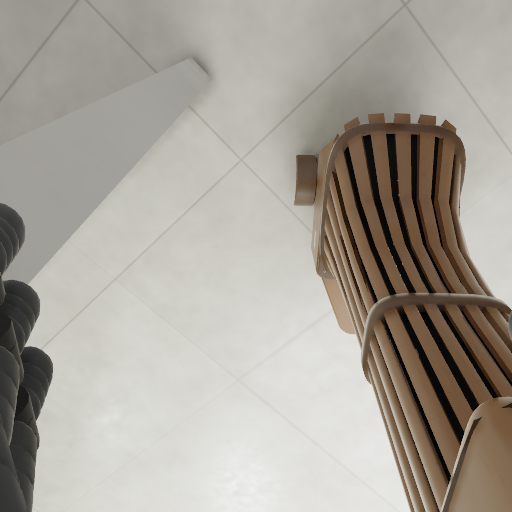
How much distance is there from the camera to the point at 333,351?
5.677 ft

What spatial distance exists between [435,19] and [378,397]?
1.01 meters

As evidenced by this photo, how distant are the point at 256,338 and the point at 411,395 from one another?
107.2 cm

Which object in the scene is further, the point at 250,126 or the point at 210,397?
the point at 210,397

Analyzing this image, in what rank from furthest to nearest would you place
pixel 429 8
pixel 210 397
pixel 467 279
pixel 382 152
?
pixel 210 397, pixel 429 8, pixel 382 152, pixel 467 279

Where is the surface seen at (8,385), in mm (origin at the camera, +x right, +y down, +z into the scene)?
(-52, 27, 99)

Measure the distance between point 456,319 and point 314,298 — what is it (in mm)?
867

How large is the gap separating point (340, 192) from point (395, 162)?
14.4cm

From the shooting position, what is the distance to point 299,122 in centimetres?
137.0

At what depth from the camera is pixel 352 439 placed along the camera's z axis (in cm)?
192.5

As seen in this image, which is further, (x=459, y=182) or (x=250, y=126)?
(x=250, y=126)

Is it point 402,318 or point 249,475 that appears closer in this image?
point 402,318

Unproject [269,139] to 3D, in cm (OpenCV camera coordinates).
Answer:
(4.0, -34.4, 139.2)

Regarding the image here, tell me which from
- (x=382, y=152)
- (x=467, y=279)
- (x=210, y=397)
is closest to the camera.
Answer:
(x=467, y=279)

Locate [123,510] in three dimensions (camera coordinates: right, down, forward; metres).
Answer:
(-0.600, 1.152, 2.134)

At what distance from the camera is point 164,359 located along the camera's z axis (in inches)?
69.08

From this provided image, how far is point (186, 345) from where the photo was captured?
1.73 meters

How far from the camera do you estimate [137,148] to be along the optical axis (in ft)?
1.82

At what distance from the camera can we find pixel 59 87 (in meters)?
1.33

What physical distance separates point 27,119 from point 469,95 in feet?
4.17

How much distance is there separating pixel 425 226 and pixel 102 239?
1.01 m

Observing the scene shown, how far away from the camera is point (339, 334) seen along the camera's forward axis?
169.7 centimetres

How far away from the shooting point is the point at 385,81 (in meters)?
1.32
